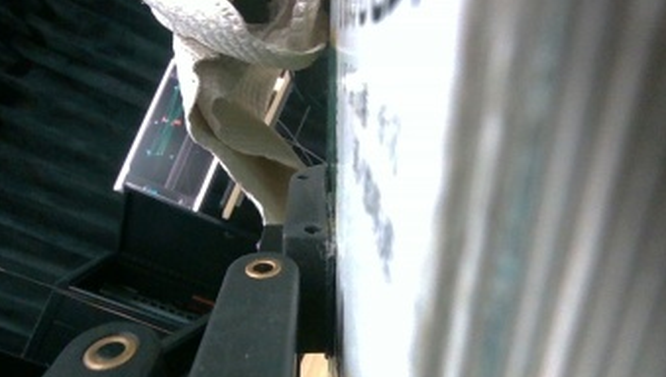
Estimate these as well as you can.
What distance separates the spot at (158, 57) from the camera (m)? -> Roughly 1.985 m
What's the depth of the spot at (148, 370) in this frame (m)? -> Roughly 0.062 m
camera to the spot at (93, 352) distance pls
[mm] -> Roughly 64 mm
